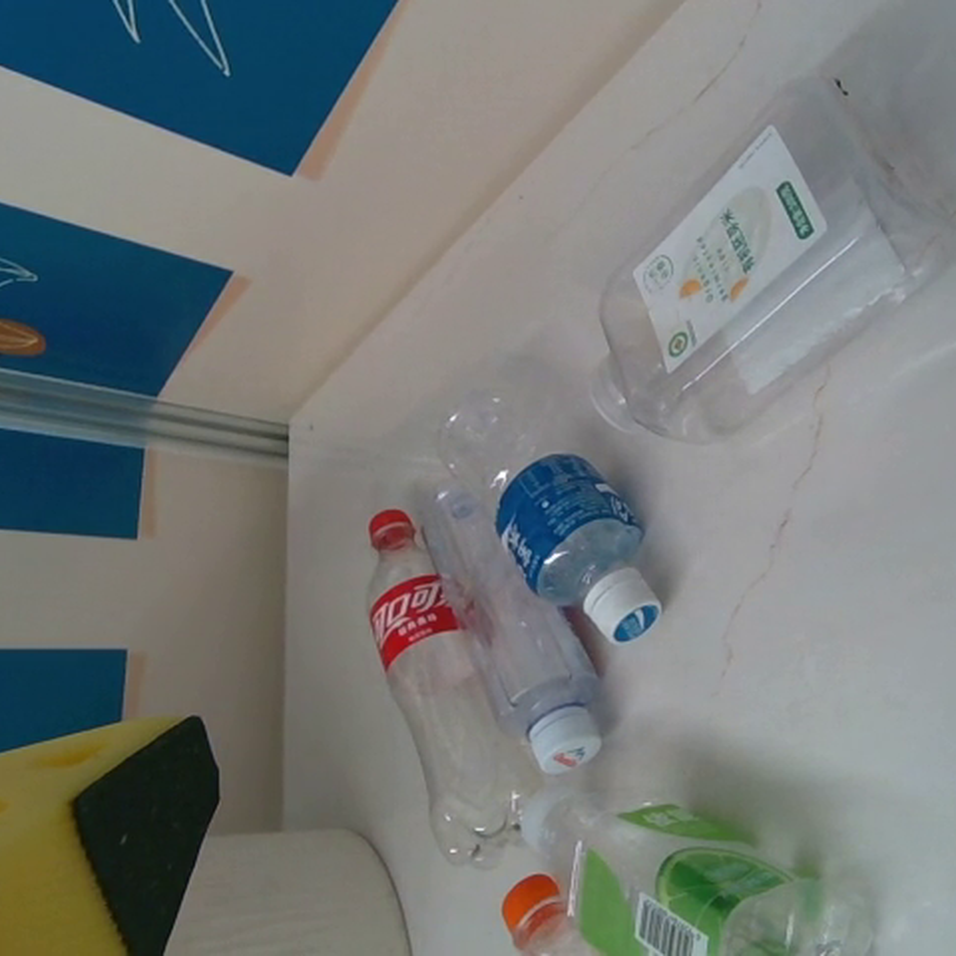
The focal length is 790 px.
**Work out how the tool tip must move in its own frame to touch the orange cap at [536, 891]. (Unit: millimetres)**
Left: 26 millimetres, down: 273 millimetres, forward: 176 millimetres.

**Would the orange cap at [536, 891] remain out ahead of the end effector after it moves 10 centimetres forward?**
Yes.

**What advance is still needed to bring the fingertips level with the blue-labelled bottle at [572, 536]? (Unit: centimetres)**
Roughly 24.3 centimetres.

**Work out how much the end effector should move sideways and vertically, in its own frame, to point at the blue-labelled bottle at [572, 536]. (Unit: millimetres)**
Left: 9 millimetres, down: 115 millimetres.

